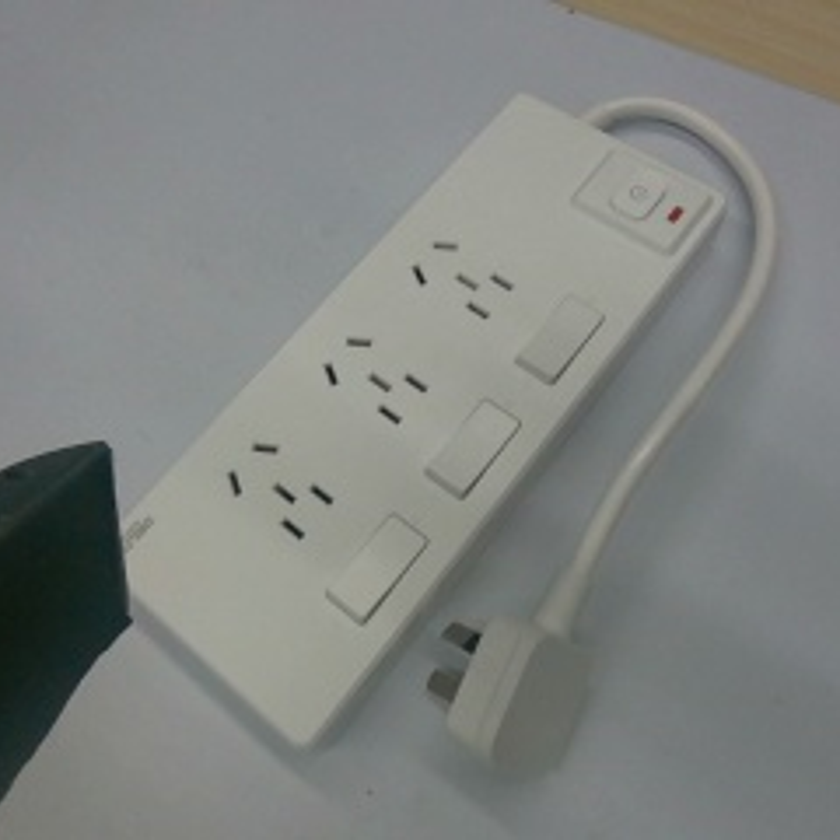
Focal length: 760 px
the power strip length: 21.1 cm
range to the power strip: 21.7 cm
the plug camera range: 18.2 cm
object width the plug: 3.9 cm
